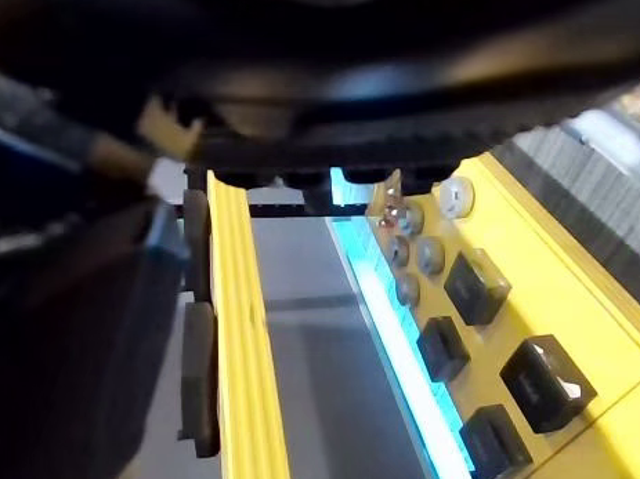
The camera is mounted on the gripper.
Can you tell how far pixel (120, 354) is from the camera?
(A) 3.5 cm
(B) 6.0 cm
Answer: B
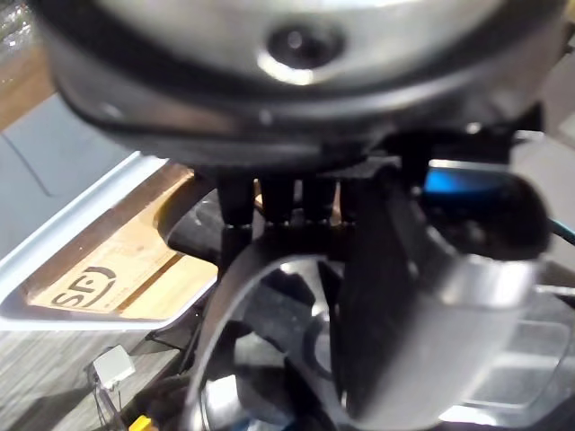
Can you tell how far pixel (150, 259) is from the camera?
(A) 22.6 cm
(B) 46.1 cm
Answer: B
